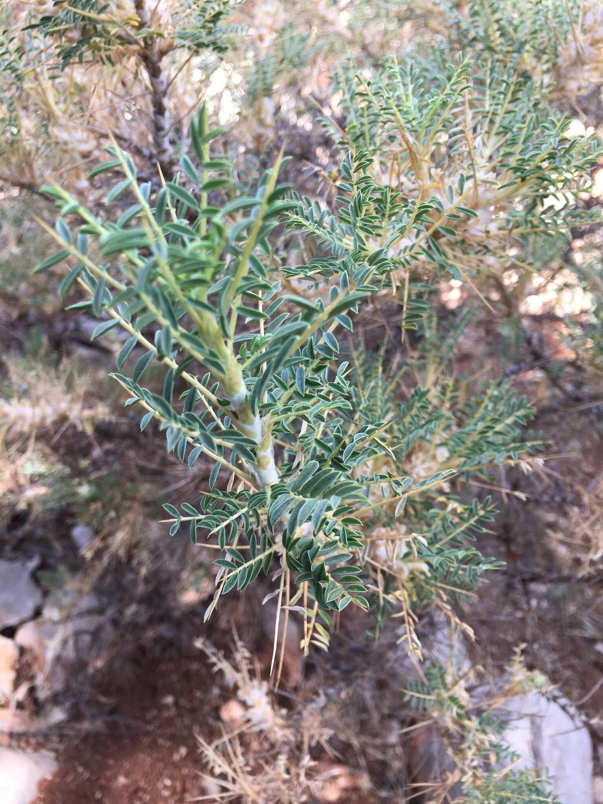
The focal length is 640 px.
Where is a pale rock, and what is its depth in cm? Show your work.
Position in the image: (59, 638)
Endpoints: (37, 693), (81, 593)
Span in pixels = √((81 - 37)² + (693 - 593)²) = 109 px
Physical span ≈ 10.0 cm
Distance from the camera = focal length × physical span / span in pixels = 640 × 10.0 / 109 = 58.7 cm
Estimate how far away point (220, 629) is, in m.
0.564
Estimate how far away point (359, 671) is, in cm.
47.3
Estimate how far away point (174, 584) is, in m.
0.542
